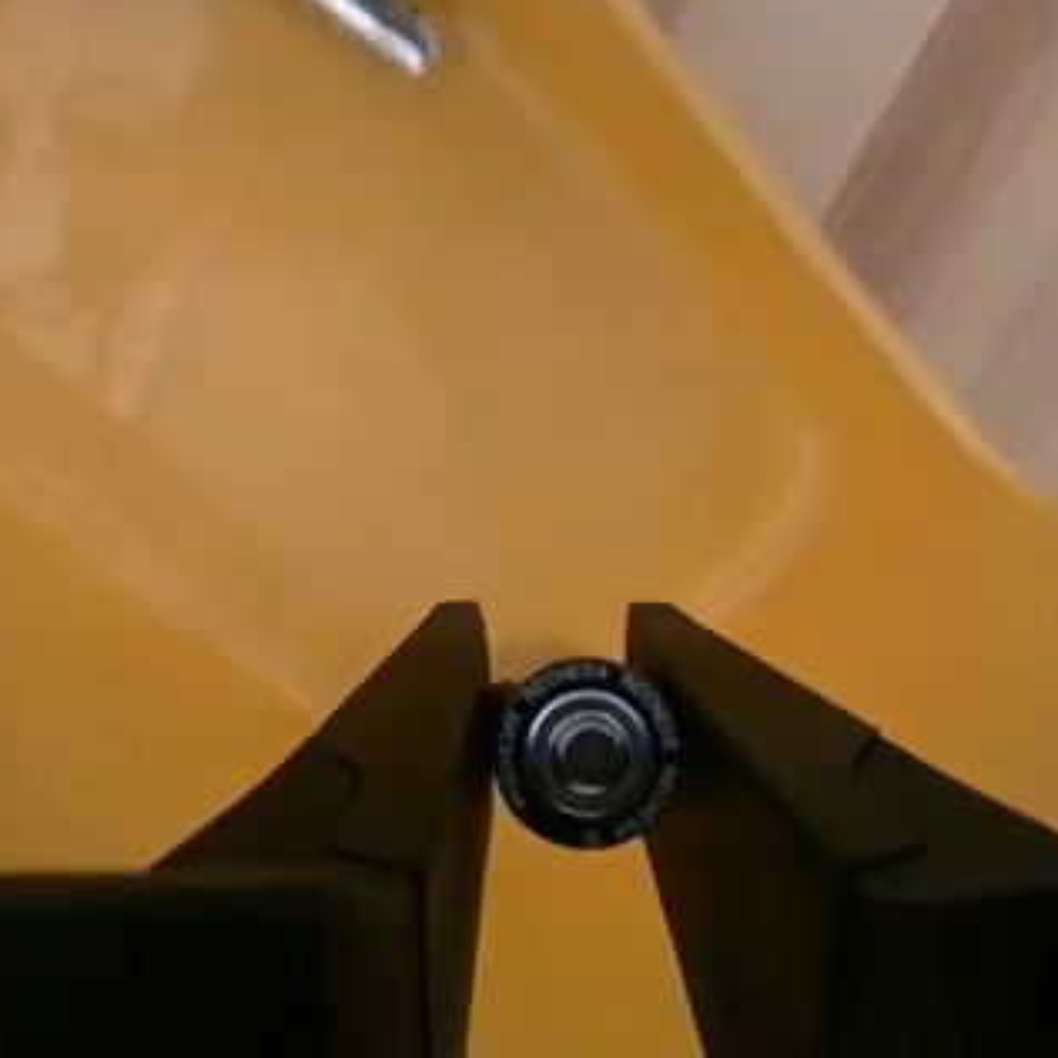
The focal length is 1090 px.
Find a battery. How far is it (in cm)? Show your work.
Pixel: (580, 754)
Edge pixels: (581, 849), (596, 662)
Span in pixels = sqrt((596 - 581)^2 + (849 - 662)^2) = 188 px
Real span: about 1.4 cm
Distance from the camera = focal length * real span / span in pixels = 1090 * 1.4 / 188 = 8.1 cm
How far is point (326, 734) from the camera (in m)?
0.075
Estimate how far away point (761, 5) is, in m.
0.182
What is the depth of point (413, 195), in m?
0.187
